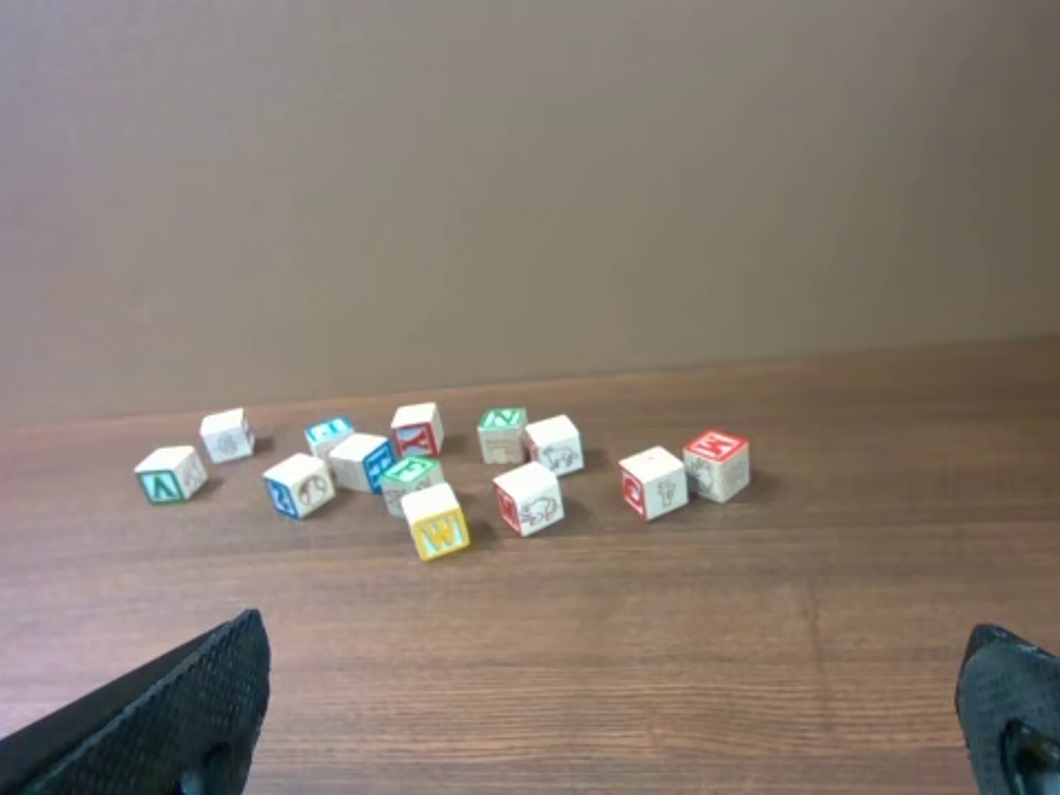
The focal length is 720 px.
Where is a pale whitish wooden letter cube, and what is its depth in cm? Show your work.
Pixel: (652, 471)
Edge pixels: (623, 495), (683, 471)
Span in the image = √((683 − 623)² + (495 − 471)²) = 65 px
Actual span ≈ 3.9 cm
Depth = focal length × actual span ÷ span in the image = 720 × 3.9 ÷ 65 = 43.2 cm
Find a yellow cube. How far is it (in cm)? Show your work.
Pixel: (431, 506)
Edge pixels: (424, 488), (447, 552)
Span in the image = √((447 − 424)² + (552 − 488)²) = 68 px
Actual span ≈ 4.1 cm
Depth = focal length × actual span ÷ span in the image = 720 × 4.1 ÷ 68 = 43.4 cm
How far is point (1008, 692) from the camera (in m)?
0.083
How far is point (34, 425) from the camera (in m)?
0.689
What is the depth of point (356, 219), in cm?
59.2
